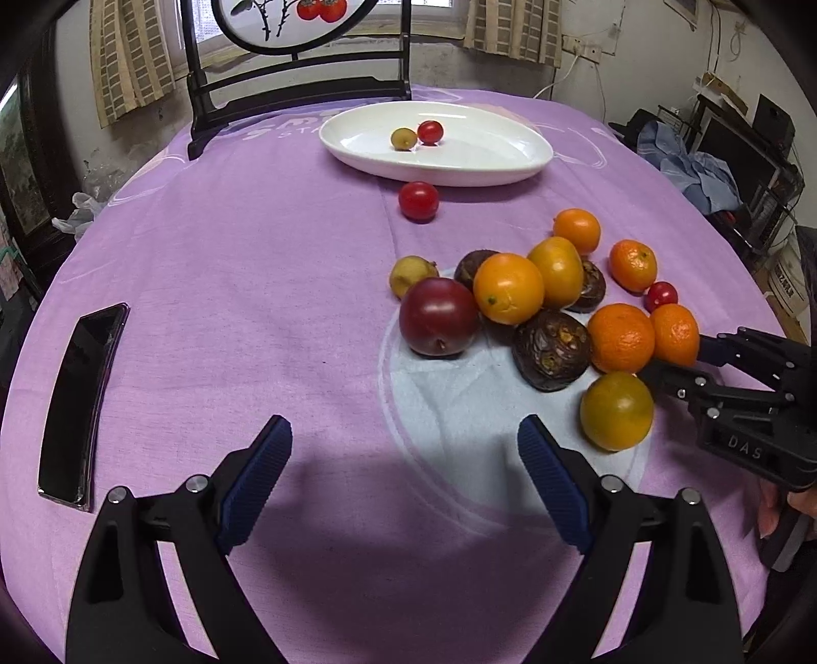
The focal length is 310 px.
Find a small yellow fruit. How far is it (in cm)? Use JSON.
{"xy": [409, 270], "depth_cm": 16.7}
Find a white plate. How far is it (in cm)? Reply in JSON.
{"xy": [486, 148], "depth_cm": 31.4}
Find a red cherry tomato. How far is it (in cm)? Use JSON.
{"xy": [418, 199], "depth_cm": 21.1}
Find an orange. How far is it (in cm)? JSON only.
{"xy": [509, 286], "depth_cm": 13.2}
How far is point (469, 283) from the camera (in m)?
0.169
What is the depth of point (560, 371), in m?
0.138
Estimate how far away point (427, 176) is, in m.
0.226
